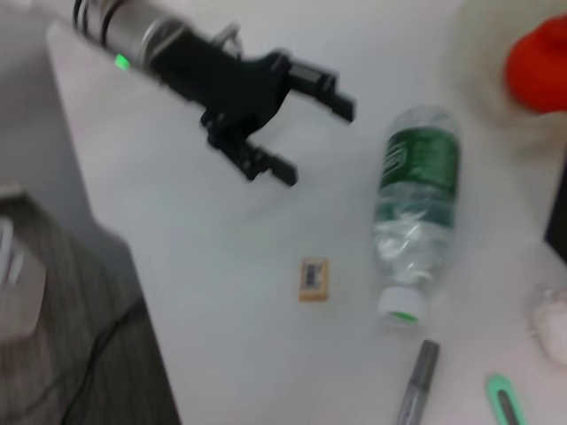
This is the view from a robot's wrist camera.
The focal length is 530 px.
How wide is the eraser at pixel [314, 285] where the fingers would close on it? [millimeters] -> 22
How much does the eraser at pixel [314, 285] measure along its longest side? [millimeters] -> 34
Quick one: depth of the eraser at pixel [314, 285]? [millimeters] -> 414
